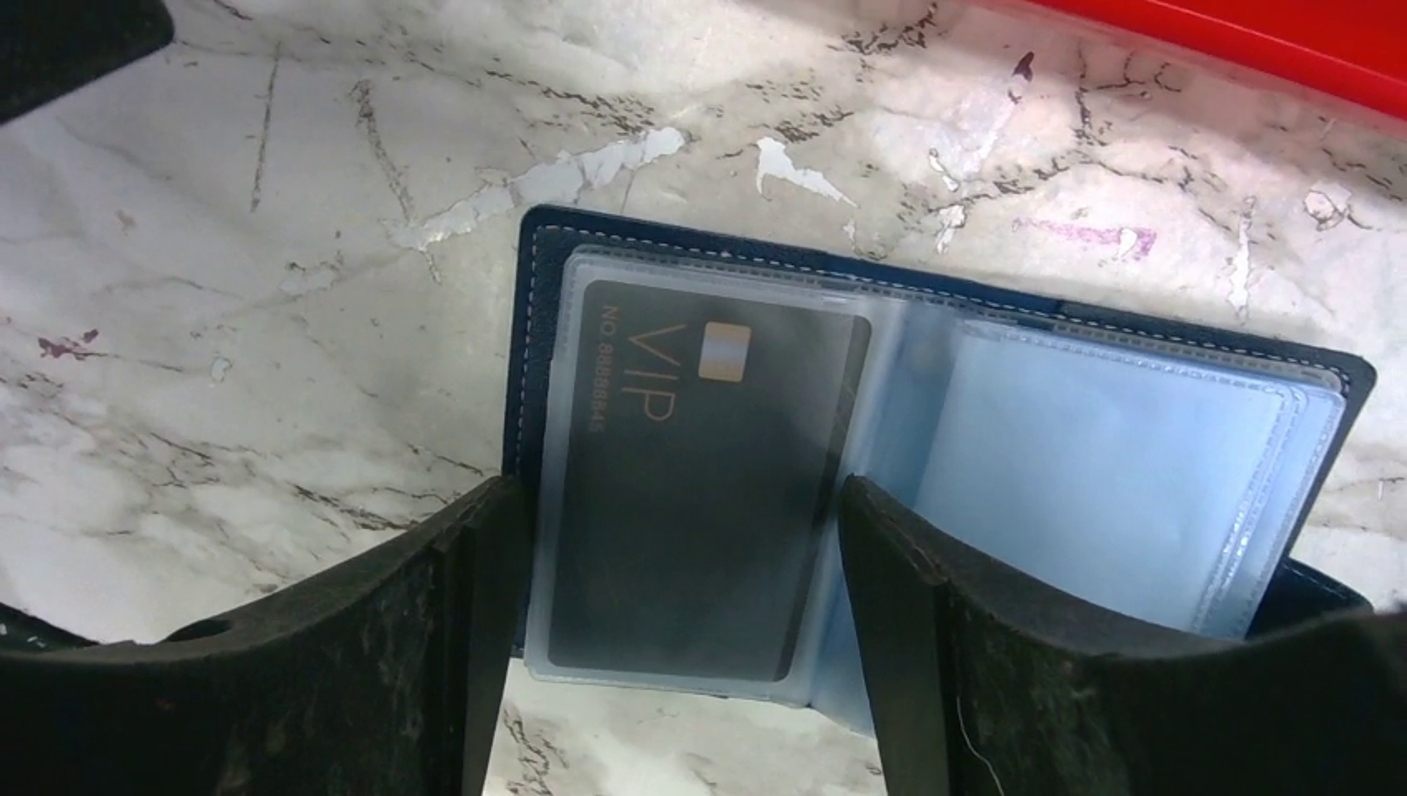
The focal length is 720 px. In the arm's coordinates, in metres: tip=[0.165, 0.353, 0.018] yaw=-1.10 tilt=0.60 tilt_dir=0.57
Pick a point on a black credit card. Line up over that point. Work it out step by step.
Black credit card: pixel (715, 385)
Spot straight below the gripper: (682, 493)
Gap right in the image: about 0.008 m
Gap up in the image: about 0.024 m
Image right, in the arm's axes = (cos(yaw), sin(yaw)) = (cos(-1.10), sin(-1.10)) = (0.454, -0.891)
Image up, in the arm's axes = (-sin(yaw), cos(yaw)) = (0.891, 0.454)
Move = gap right * image right + gap up * image up = 0.008 * (0.454, -0.891) + 0.024 * (0.891, 0.454) = (0.025, 0.004) m
Target = tip + move = (0.165, 0.353) + (0.025, 0.004) = (0.190, 0.357) m
Distance to move = sqrt(0.025^2 + 0.004^2) = 0.025 m
Lined up already (within 0.02 m)? 0.025 >= 0.02, so no
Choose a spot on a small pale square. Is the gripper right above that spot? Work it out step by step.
Small pale square: pixel (725, 335)
Spot straight below the gripper: (682, 493)
Gap right in the image: about 0.009 m
Gap up in the image: about 0.033 m
Image right, in the arm's axes = (cos(yaw), sin(yaw)) = (cos(-1.10), sin(-1.10)) = (0.454, -0.891)
Image up, in the arm's axes = (-sin(yaw), cos(yaw)) = (0.891, 0.454)
Move = gap right * image right + gap up * image up = 0.009 * (0.454, -0.891) + 0.033 * (0.891, 0.454) = (0.033, 0.007) m
Target = tip + move = (0.165, 0.353) + (0.033, 0.007) = (0.198, 0.360) m
Distance to move = sqrt(0.033^2 + 0.007^2) = 0.034 m
Lined up (within 0.02 m)? 0.034 >= 0.02, so no
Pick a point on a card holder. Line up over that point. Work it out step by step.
Card holder: pixel (1110, 440)
Spot straight below the gripper: (682, 493)
Gap right in the image: about 0.080 m
Gap up in the image: about 0.016 m
Image right, in the arm's axes = (cos(yaw), sin(yaw)) = (cos(-1.10), sin(-1.10)) = (0.454, -0.891)
Image up, in the arm's axes = (-sin(yaw), cos(yaw)) = (0.891, 0.454)
Move = gap right * image right + gap up * image up = 0.080 * (0.454, -0.891) + 0.016 * (0.891, 0.454) = (0.051, -0.064) m
Target = tip + move = (0.165, 0.353) + (0.051, -0.064) = (0.216, 0.289) m
Distance to move = sqrt(0.051^2 + (-0.064)^2) = 0.082 m
Lined up already (within 0.02 m)? 0.082 >= 0.02, so no
